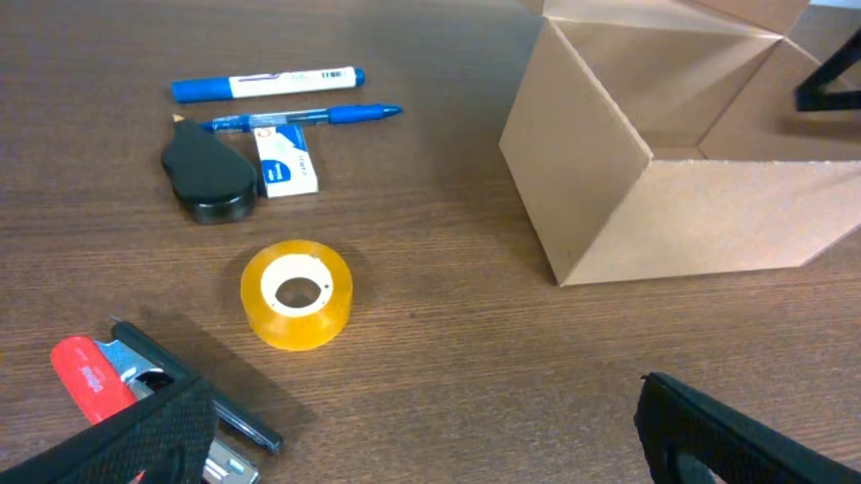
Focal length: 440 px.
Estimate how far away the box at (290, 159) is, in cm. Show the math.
Real span: about 2.9 cm
Edge pixels: (261, 165), (309, 156)
Apparent span = sqrt((309 - 261)^2 + (165 - 156)^2) = 49 px
Distance from the camera = focal length * real span / apparent span = 440 * 2.9 / 49 = 26.0 cm
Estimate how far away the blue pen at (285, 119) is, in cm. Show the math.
Real span: about 14.1 cm
Edge pixels: (202, 126), (402, 110)
Apparent span = sqrt((402 - 202)^2 + (126 - 110)^2) = 201 px
Distance from the camera = focal length * real span / apparent span = 440 * 14.1 / 201 = 30.9 cm
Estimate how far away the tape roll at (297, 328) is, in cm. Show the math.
Real span: about 5.3 cm
Edge pixels: (241, 295), (351, 295)
Apparent span = 351 - 241 = 110 px
Distance from the camera = focal length * real span / apparent span = 440 * 5.3 / 110 = 21.2 cm
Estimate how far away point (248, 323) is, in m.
0.22
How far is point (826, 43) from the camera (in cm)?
59.8
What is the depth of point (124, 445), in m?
0.07
